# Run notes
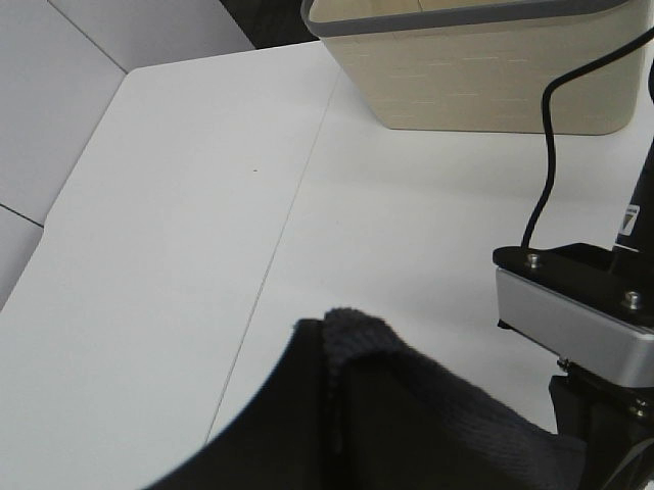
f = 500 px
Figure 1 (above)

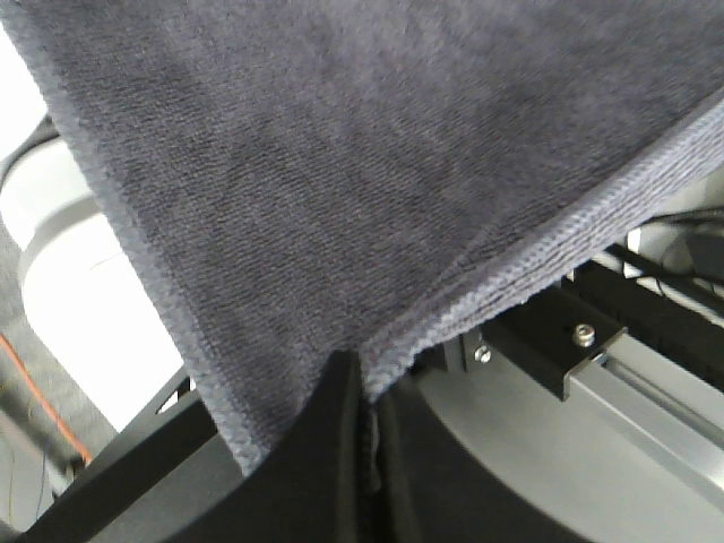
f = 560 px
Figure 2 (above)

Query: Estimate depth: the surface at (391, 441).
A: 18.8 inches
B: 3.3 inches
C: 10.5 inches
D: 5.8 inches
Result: B
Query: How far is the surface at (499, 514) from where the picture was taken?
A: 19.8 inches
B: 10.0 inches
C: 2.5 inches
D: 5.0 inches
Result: C
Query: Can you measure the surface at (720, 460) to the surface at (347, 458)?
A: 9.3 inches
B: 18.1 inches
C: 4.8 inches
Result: A
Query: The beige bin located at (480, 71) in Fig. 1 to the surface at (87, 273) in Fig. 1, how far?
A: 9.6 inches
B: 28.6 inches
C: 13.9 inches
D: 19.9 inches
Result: B
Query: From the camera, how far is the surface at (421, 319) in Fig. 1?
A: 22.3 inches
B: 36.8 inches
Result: A
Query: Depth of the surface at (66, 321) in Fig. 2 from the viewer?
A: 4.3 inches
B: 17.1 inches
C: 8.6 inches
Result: B
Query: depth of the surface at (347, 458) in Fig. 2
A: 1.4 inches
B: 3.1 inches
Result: B
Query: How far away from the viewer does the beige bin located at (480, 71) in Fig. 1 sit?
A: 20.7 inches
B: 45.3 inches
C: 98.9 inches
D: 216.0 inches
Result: A
